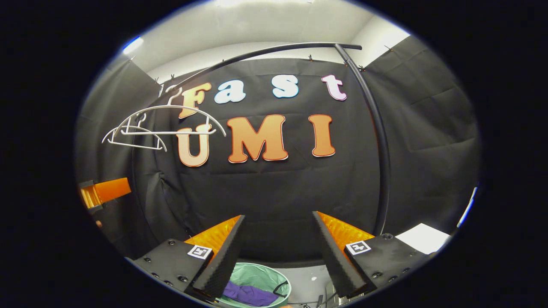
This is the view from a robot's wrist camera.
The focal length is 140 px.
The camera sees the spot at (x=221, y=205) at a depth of 82.8 centimetres.
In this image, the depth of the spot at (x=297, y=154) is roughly 84.3 centimetres.
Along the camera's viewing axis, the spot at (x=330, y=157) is 83.8 centimetres out.
